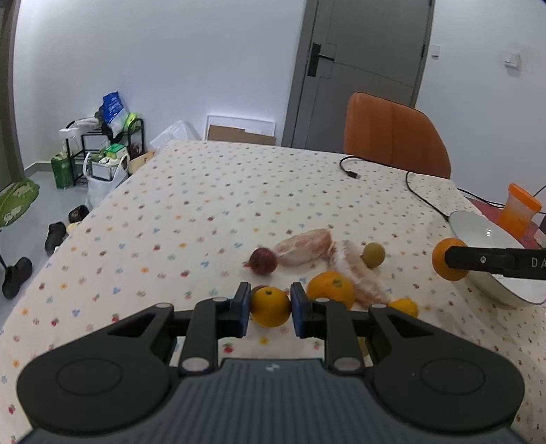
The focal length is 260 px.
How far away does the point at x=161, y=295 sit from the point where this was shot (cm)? 18.9 cm
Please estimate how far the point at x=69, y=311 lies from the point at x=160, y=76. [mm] 1758 mm
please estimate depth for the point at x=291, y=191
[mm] 371 mm
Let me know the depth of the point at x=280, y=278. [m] 0.228 m
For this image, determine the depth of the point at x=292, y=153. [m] 0.513 m
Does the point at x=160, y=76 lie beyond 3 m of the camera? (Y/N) N
